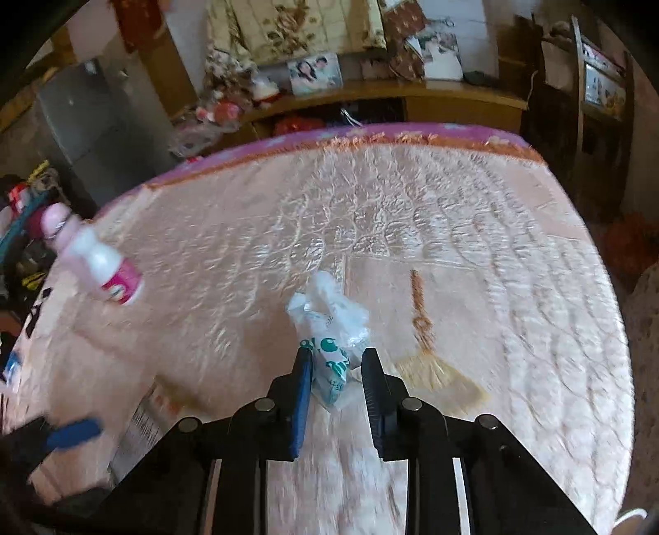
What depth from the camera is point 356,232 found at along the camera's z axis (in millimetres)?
214

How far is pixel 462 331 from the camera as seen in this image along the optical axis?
14.3 centimetres

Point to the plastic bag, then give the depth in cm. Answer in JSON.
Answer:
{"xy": [330, 329], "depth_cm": 12.3}

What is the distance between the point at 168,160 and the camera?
1.538 meters

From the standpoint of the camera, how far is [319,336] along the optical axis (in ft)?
0.399

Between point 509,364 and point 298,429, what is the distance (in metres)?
0.128

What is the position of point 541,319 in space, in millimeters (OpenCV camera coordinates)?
(144, 19, 130)

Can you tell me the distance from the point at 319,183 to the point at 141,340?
0.261m

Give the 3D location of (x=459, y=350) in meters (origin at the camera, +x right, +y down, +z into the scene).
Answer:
(0.077, 0.035, 0.137)

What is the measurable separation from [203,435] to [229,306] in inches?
5.66

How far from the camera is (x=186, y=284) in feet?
0.752

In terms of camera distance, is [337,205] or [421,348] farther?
[337,205]

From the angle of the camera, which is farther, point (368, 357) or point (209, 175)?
point (209, 175)

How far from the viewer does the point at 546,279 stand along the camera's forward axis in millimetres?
144

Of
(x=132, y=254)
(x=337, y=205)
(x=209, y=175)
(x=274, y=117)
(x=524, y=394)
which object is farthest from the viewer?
(x=274, y=117)

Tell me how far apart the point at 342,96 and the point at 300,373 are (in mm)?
1152

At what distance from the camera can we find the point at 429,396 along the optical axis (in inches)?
4.97

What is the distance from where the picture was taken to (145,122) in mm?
1222
